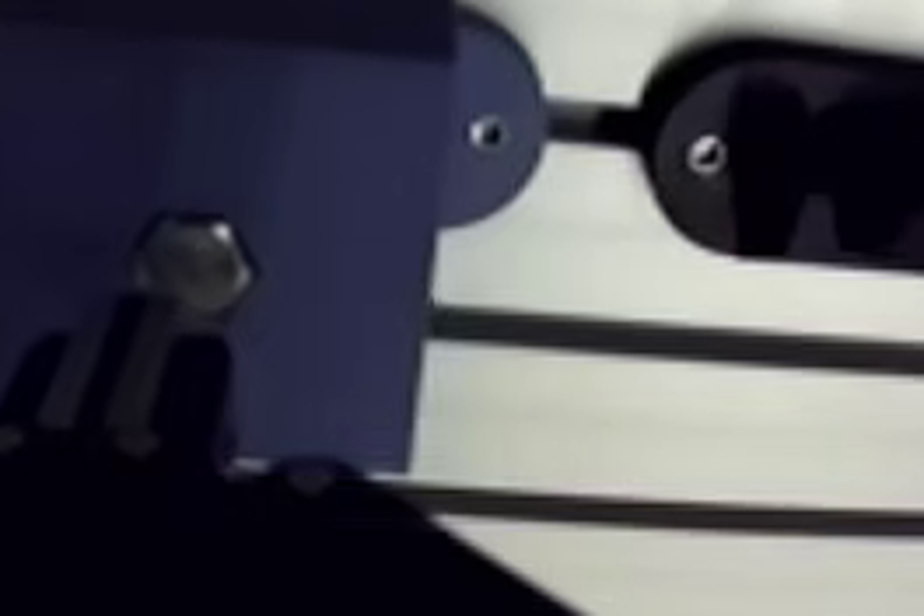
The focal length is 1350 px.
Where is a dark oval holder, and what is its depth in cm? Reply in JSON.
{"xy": [838, 155], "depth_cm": 25.3}
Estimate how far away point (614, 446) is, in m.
0.304
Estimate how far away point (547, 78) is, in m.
0.263
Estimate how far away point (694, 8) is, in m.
0.255
